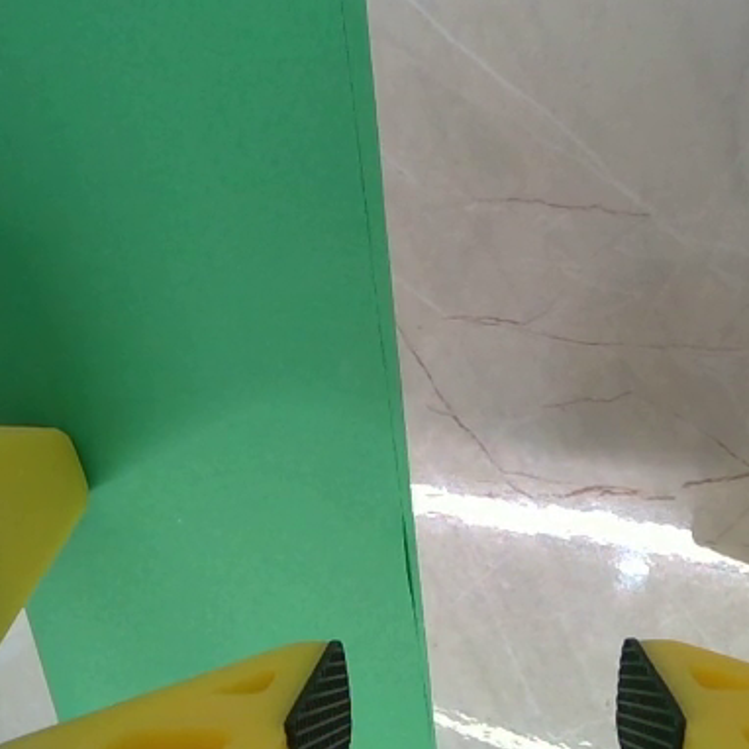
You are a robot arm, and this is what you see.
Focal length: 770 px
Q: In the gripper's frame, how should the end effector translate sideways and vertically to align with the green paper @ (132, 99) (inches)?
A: Go 2.2 in left and 2.4 in up.
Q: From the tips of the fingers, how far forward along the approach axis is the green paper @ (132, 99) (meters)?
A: About 0.060 m along the axis.
